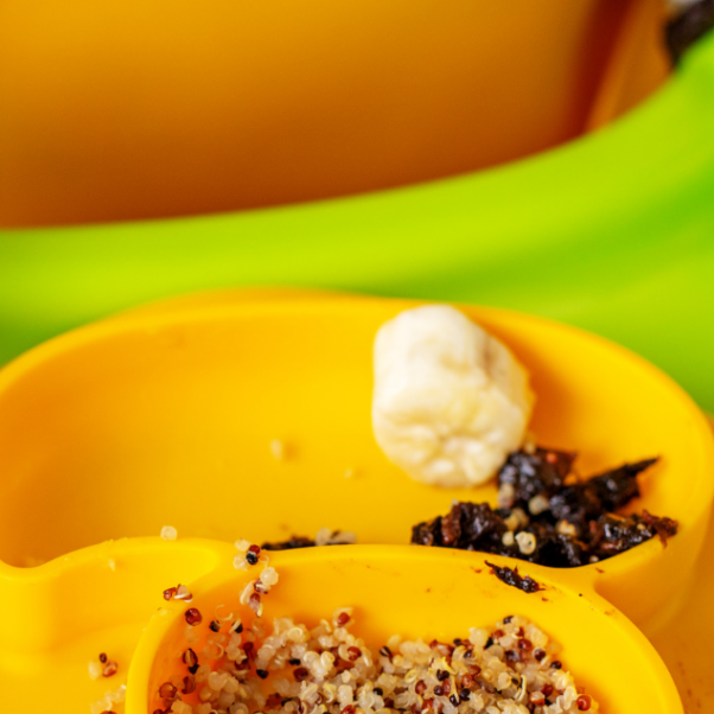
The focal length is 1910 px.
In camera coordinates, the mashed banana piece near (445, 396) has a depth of 35.7 centimetres.
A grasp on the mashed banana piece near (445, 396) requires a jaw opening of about 3.1 centimetres.
